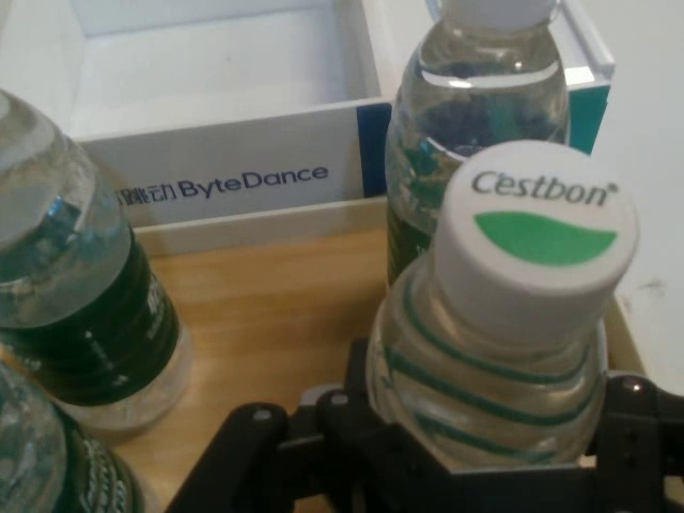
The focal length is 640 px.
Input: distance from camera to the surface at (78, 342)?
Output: 9.0 inches
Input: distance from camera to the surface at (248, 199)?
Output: 13.2 inches
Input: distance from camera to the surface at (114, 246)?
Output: 8.8 inches
